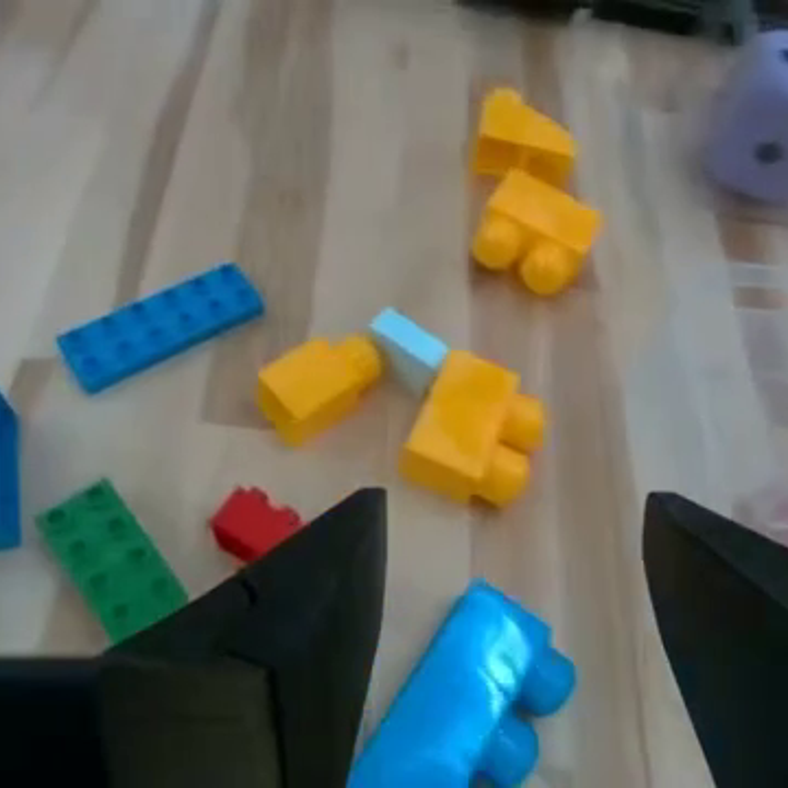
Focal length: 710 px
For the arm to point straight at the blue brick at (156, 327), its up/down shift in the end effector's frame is 3.4cm down.
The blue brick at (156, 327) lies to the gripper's left.
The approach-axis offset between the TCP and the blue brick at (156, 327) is 24.2cm.
